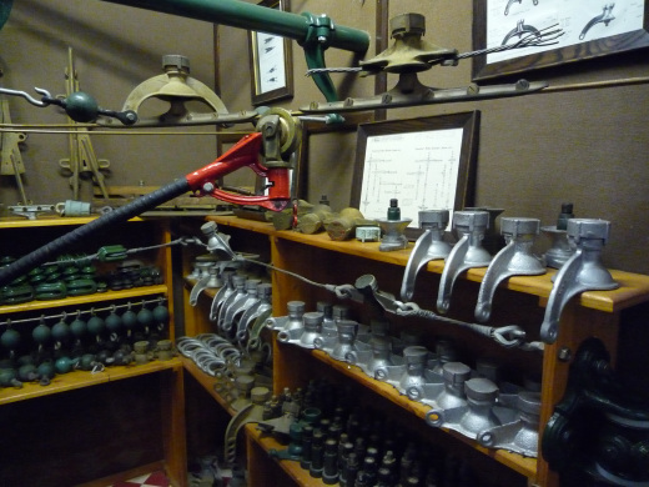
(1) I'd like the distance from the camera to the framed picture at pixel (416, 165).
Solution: about 1430 millimetres
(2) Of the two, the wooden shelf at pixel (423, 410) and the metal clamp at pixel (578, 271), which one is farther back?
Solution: the wooden shelf
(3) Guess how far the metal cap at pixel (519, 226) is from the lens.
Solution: about 1046 millimetres
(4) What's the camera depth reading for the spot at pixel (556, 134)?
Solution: about 1209 millimetres
